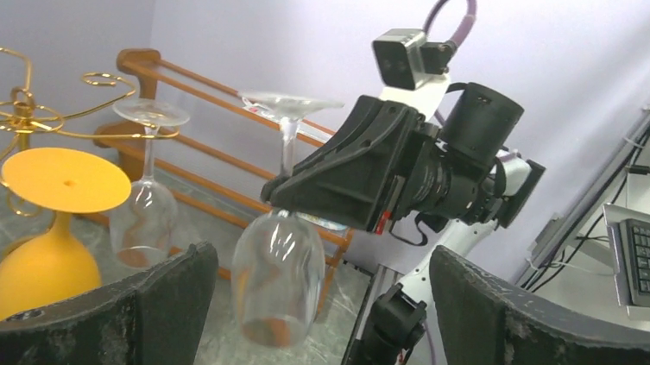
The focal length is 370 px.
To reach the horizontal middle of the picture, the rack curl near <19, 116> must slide right.
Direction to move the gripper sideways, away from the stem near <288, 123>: right.
